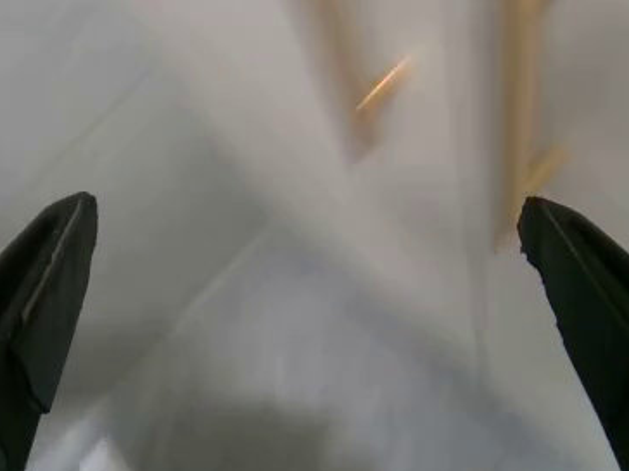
the surface at x=247, y=347 distance from lens (cm) = 87
the surface at x=474, y=409 distance from lens (cm) = 74
the surface at x=18, y=133 distance from lens (cm) = 60
the surface at x=242, y=144 distance from lens (cm) = 79
the surface at x=311, y=383 distance from lens (cm) = 82
